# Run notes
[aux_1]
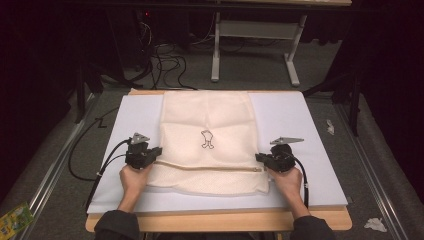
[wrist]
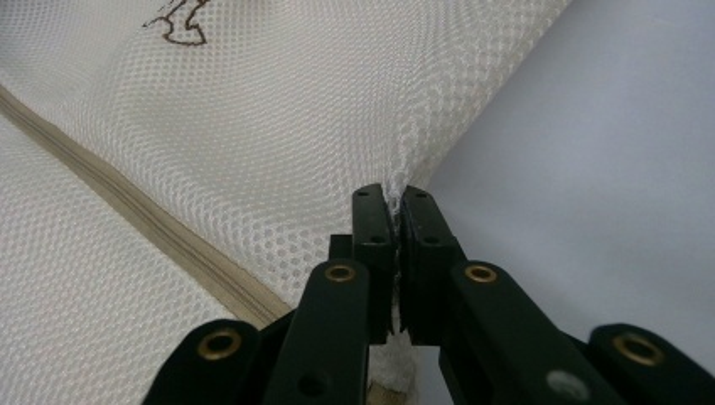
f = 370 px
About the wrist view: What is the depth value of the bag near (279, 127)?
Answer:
About 172 millimetres.
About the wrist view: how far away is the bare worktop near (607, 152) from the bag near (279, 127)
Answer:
About 137 millimetres.
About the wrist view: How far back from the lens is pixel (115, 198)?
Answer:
About 175 millimetres.
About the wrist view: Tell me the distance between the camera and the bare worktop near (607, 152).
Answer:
About 138 millimetres.
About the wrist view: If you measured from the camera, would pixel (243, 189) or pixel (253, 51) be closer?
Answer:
Pixel (243, 189).
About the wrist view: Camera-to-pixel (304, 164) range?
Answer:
About 159 millimetres.
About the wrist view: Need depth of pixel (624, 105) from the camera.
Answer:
About 146 millimetres.
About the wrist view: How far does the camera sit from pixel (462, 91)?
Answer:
About 108 millimetres.
